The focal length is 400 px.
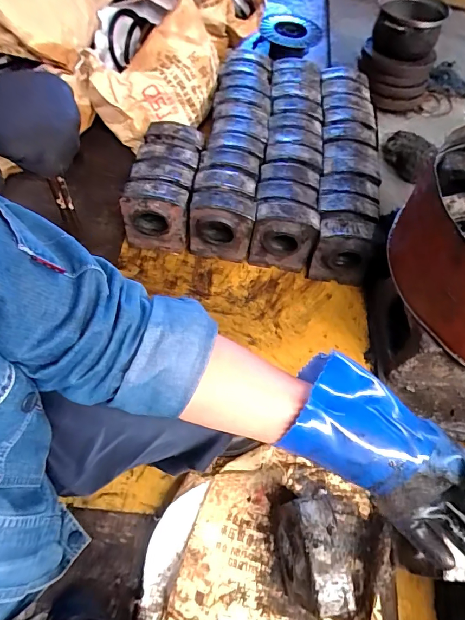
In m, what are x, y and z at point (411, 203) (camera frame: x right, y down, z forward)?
(0.392, -0.234, 0.883)

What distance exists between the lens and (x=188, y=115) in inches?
47.03

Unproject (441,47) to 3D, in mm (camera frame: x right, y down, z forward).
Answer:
(903, -1135, 1738)

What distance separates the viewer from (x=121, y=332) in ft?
1.024

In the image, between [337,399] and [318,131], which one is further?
[318,131]

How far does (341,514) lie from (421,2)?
5.349ft

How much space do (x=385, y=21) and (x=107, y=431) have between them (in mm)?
1478

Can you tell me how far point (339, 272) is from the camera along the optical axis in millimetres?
1029

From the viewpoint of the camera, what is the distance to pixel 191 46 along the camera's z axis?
1194mm

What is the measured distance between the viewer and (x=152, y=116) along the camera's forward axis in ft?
3.805

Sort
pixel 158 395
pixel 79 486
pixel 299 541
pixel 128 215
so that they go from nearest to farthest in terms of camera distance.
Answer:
pixel 158 395 → pixel 79 486 → pixel 299 541 → pixel 128 215

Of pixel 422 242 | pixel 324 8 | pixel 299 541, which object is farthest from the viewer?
pixel 324 8

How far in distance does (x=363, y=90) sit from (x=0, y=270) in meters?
1.357

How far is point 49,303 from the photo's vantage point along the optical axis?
268 mm

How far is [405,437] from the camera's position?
34.1 centimetres

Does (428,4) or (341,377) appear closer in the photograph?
(341,377)

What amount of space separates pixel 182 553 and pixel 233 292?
578 millimetres

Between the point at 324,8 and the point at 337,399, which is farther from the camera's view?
the point at 324,8

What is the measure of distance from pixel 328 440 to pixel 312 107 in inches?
46.02

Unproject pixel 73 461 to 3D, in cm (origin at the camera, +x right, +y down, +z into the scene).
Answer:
(-17.3, 16.5, 43.8)

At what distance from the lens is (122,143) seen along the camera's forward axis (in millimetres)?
1227

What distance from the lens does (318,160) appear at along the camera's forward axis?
1.081 metres

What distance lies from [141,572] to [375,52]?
1681 millimetres
